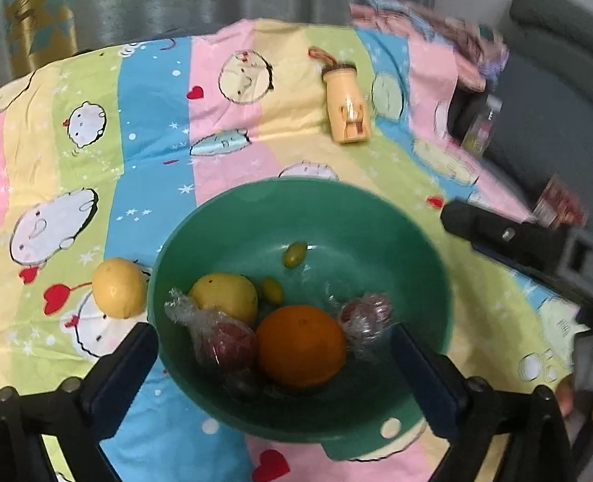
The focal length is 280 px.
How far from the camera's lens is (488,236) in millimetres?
107

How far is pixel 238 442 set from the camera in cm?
15.9

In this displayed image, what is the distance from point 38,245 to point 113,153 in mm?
199

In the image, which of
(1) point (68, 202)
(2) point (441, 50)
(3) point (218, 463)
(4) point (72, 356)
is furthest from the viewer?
(2) point (441, 50)

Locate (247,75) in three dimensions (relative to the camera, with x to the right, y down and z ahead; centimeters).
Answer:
(-7.5, -26.9, 39.0)

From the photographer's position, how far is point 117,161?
384 mm

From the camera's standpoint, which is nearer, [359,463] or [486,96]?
[359,463]

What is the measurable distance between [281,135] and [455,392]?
1.550 ft

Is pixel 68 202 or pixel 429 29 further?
pixel 429 29

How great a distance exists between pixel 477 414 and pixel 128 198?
406mm

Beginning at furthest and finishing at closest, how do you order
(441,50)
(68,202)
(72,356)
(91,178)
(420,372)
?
(441,50)
(91,178)
(68,202)
(72,356)
(420,372)

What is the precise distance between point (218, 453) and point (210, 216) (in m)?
0.186

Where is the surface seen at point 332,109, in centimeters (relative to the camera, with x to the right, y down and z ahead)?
(6.2, -22.0, 43.0)

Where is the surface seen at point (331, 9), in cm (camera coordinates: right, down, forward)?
(14.7, -84.9, 75.6)

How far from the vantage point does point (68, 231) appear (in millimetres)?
276

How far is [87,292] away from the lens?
0.741ft

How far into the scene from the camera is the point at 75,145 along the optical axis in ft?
1.101

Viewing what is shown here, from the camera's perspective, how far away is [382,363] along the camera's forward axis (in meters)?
0.193

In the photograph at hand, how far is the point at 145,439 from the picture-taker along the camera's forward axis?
0.484 ft

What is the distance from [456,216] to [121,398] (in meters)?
0.159

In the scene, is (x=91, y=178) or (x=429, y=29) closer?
(x=91, y=178)

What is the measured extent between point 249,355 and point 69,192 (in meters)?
0.410

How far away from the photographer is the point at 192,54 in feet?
1.202
